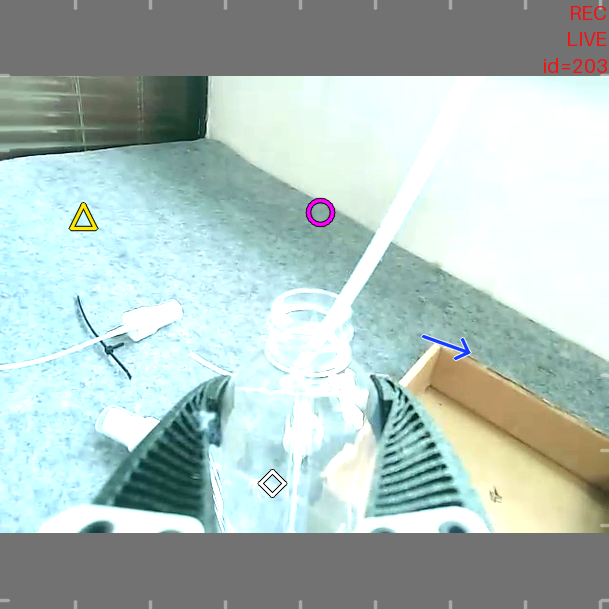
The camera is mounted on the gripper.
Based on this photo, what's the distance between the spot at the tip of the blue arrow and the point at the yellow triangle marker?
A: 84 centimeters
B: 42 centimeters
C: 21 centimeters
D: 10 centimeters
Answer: B
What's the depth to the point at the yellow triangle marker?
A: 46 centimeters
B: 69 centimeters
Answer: A
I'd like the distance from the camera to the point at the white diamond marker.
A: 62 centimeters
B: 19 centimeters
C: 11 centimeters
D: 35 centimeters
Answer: C
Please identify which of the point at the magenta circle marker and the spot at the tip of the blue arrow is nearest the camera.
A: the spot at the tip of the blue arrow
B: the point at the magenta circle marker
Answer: A
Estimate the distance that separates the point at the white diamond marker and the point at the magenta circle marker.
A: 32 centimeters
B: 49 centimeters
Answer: B
